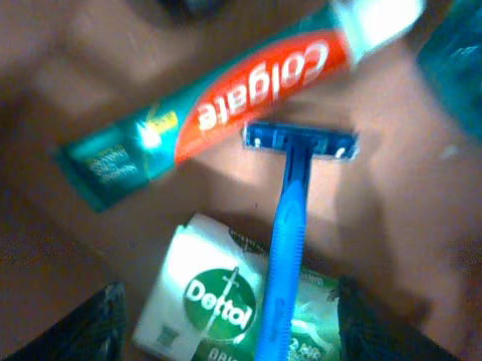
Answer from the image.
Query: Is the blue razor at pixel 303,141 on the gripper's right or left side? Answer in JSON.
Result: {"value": "right"}
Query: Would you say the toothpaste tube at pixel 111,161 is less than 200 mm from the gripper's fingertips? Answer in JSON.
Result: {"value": true}
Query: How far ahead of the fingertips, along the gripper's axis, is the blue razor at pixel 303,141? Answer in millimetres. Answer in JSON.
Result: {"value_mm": 43}
